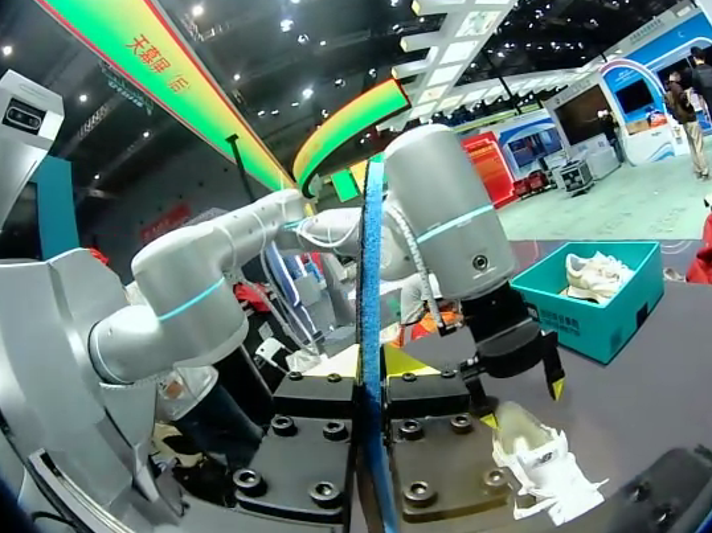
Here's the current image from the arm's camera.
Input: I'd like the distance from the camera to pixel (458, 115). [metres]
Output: Approx. 7.864 metres.
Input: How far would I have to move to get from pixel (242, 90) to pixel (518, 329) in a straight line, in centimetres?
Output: Approx. 740.1 centimetres.
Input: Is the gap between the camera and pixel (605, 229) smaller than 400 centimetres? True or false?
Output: True.
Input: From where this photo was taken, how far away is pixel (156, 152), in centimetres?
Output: Approx. 566.8 centimetres.
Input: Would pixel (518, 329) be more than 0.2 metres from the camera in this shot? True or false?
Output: True.
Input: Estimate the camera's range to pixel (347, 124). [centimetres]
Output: Approx. 720.7 centimetres.
